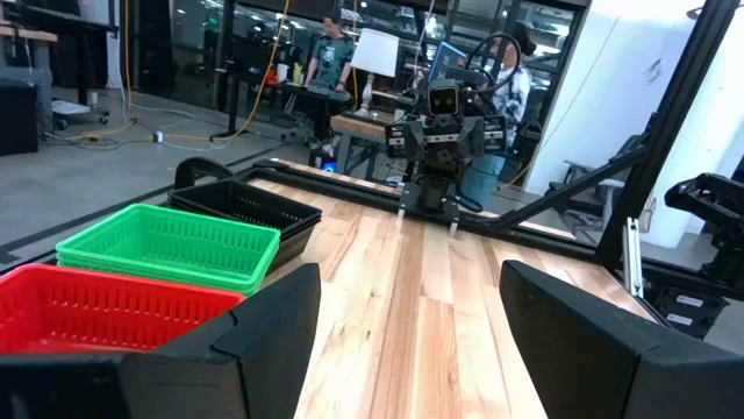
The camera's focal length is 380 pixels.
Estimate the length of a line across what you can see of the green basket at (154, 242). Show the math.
Physical size ≈ 15.6 cm
Edge pixels: (82, 231), (271, 261)
Apparent size = √((271 − 82)² + (261 − 231)²) = 191 px
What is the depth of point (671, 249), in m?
3.585
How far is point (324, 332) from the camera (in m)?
0.371
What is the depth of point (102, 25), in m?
3.408
